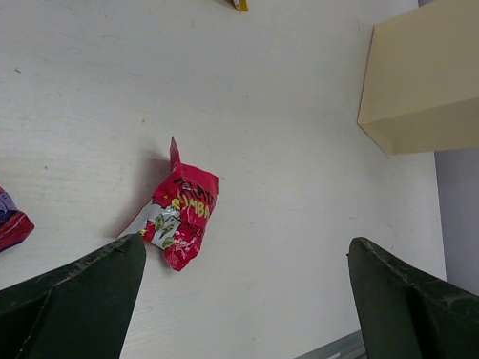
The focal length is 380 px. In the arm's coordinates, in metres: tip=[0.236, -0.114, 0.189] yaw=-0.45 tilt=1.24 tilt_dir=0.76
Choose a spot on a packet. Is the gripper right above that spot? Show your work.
Packet: pixel (173, 221)
Where the gripper would land: (77, 258)
Gap right in the image ≈ 0.062 m
Gap up in the image ≈ 0.031 m
Image right, in the arm's axes = (cos(yaw), sin(yaw)) = (cos(-0.45), sin(-0.45)) = (0.900, -0.435)
Image up, in the arm's axes = (-sin(yaw), cos(yaw)) = (0.435, 0.900)
Move = gap right · image right + gap up · image up = 0.062 · (0.900, -0.435) + 0.031 · (0.435, 0.900) = (0.069, 0.001) m
New position = tip + move = (0.236, -0.114) + (0.069, 0.001) = (0.305, -0.113) m
Distance to move = √(0.069² + 0.001²) = 0.069 m
Lined up (within 0.02 m)? 0.069 ≥ 0.02, so no
